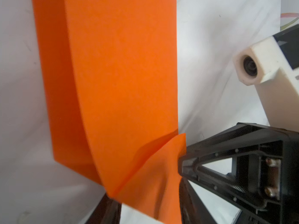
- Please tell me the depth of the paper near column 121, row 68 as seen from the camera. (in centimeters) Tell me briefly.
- Along the camera's viewing axis, the paper near column 121, row 68 is 8.2cm out.
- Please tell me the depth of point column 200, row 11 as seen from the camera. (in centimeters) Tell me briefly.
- Along the camera's viewing axis, point column 200, row 11 is 15.0cm out.
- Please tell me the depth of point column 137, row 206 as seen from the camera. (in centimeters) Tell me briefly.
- Along the camera's viewing axis, point column 137, row 206 is 9.5cm out.
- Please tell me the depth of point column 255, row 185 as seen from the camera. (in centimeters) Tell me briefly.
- Along the camera's viewing axis, point column 255, row 185 is 11.3cm out.
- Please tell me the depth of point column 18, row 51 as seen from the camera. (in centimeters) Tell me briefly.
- Along the camera's viewing axis, point column 18, row 51 is 6.4cm out.
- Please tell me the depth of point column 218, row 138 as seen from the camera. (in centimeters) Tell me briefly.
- Along the camera's viewing axis, point column 218, row 138 is 13.7cm out.
